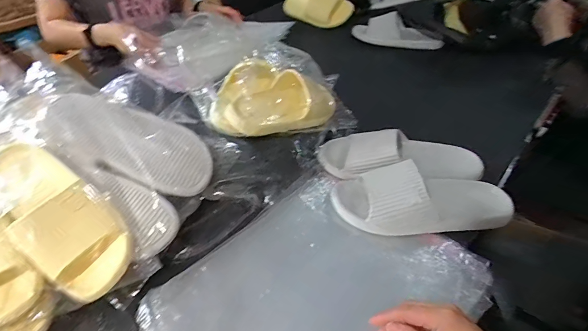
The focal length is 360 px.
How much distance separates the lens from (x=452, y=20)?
41.12 inches

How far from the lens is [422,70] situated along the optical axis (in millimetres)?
1077

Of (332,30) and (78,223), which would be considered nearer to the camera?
(78,223)

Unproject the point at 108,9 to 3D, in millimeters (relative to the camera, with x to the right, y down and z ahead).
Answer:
(-575, -485, 1106)

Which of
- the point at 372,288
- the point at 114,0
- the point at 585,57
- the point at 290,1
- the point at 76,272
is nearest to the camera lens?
the point at 76,272

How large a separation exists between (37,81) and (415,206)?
0.618 metres

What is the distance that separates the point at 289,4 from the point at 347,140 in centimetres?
91.0

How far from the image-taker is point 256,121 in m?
0.590

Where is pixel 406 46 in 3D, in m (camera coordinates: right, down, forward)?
(0.329, -0.348, 1.037)

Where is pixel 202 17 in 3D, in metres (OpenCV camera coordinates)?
(-0.265, -0.428, 1.031)

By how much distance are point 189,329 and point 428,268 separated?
332 millimetres

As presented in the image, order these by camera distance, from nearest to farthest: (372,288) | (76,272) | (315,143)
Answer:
(76,272) → (372,288) → (315,143)

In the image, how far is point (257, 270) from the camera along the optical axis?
0.510 meters

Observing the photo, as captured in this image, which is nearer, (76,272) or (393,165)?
(76,272)

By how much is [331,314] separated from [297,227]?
14.3cm

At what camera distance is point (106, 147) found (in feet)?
1.786

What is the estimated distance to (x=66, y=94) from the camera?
1.833 feet

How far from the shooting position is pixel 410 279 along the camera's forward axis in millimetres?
503

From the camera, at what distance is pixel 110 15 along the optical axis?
1121mm

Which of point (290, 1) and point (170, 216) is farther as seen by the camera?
point (290, 1)

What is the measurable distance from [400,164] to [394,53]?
60.4cm

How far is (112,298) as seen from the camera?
0.478 meters

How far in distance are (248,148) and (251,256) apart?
0.181 m
